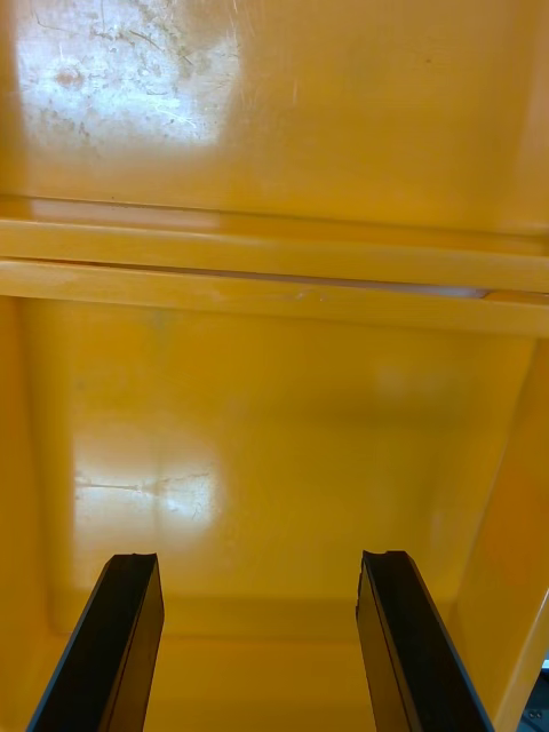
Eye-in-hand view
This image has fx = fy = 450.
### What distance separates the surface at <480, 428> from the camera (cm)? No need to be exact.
29 centimetres

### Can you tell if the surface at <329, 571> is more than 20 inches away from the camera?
no

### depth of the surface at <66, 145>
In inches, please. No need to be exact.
9 inches

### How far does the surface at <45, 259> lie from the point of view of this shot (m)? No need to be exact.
0.18 metres

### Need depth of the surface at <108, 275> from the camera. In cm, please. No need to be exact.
18 centimetres

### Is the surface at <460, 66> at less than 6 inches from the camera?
no

